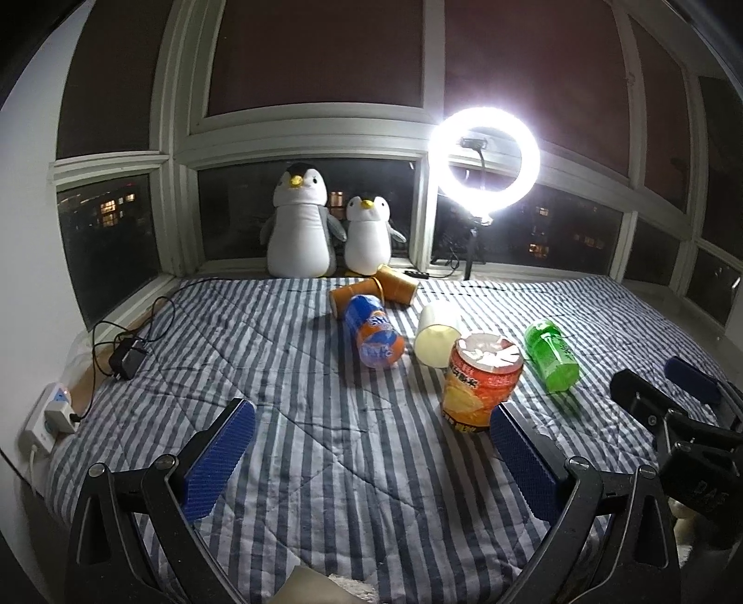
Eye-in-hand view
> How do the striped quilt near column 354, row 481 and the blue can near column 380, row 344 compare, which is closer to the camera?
striped quilt
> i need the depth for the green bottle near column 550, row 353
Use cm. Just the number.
35.4
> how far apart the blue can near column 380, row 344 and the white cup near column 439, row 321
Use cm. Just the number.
8.7
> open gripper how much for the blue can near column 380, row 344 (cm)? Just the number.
5.3
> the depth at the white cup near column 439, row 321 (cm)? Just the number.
38.4
